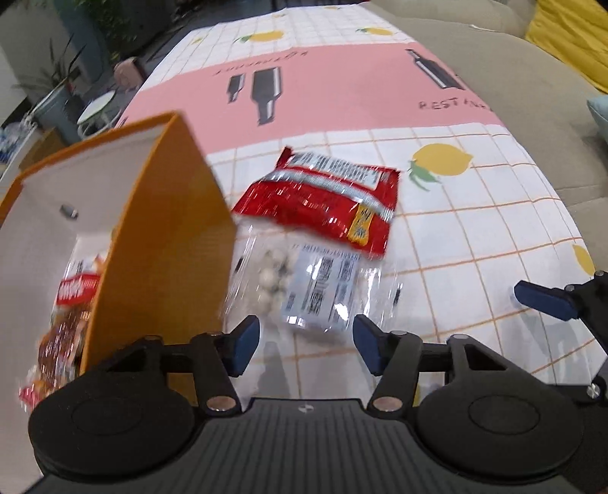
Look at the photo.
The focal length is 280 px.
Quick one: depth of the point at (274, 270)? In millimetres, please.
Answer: about 187 mm
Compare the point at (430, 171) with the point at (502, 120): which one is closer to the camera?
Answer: the point at (430, 171)
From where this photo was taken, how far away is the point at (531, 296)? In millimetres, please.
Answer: about 144 mm
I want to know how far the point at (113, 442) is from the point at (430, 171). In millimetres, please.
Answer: about 277 mm
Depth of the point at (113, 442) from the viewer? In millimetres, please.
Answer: about 39 mm
